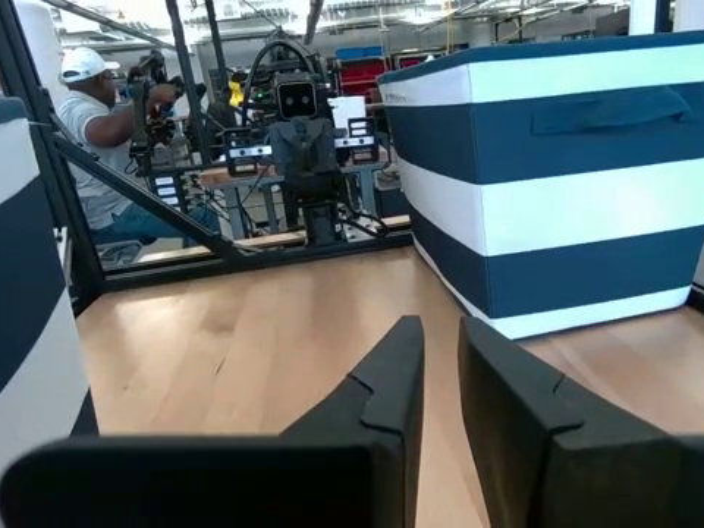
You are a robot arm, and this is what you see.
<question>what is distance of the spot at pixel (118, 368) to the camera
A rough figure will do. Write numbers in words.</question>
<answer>Fifty-three centimetres</answer>
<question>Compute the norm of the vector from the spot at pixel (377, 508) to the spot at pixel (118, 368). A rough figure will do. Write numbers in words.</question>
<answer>Fifty-five centimetres</answer>
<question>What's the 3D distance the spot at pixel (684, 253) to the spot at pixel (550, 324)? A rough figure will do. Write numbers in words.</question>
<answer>Fifteen centimetres</answer>
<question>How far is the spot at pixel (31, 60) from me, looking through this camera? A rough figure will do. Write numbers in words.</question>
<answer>Sixty-eight centimetres</answer>
